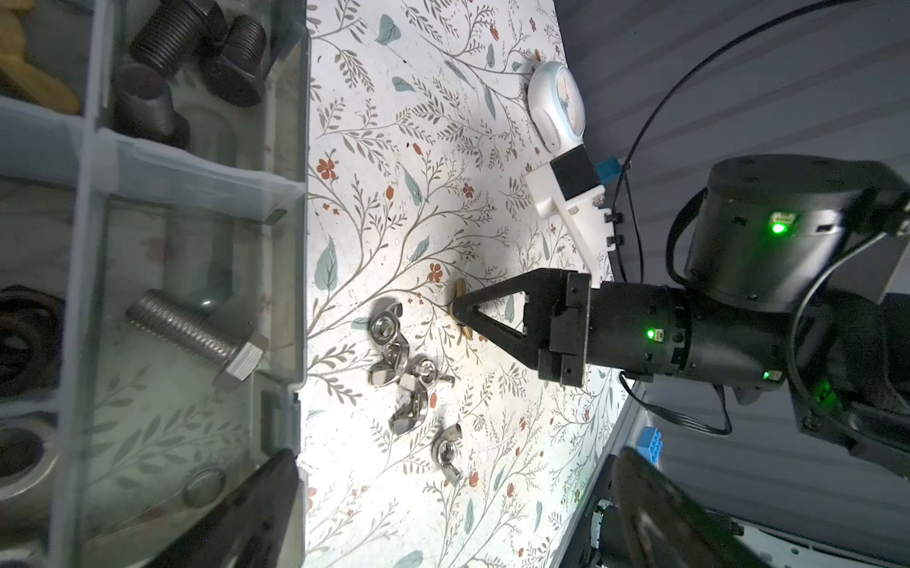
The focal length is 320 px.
Where does the silver screw @ column 175, row 322 sit laterally compared with the fingertips in millimetres? Return JSON. Count right as positive.
Answer:
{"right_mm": -115}
how far should the hand go to the side and up or down to be in front of the black screw @ column 187, row 24
Report lengths in millimetres. Return JSON. Use signs: + is right and down.
Answer:
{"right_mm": -118, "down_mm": -121}
Tell me whether the jaws would still fall short of the silver screw @ column 175, row 322 once pushed 34mm along their axis. Return JSON.
Answer:
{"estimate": true}
How far ahead of the fingertips, along the gripper's axis, is the black screw @ column 187, row 24 in millimetres? Return JSON.
Answer:
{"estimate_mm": 117}
